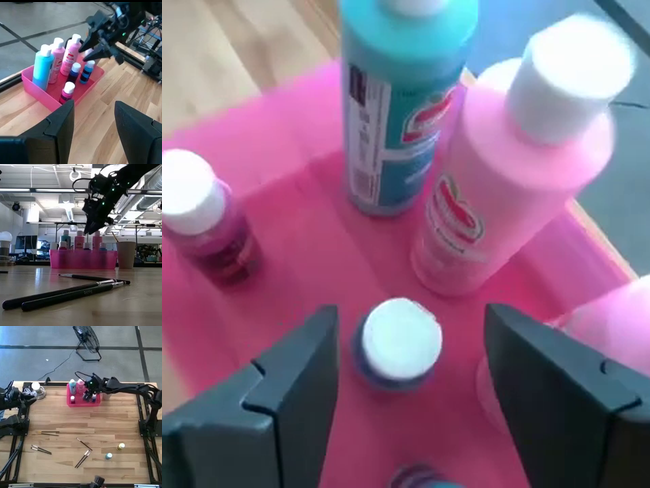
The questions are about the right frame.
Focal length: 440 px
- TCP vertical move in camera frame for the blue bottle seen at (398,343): down
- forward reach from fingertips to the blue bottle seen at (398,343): 1.2 in
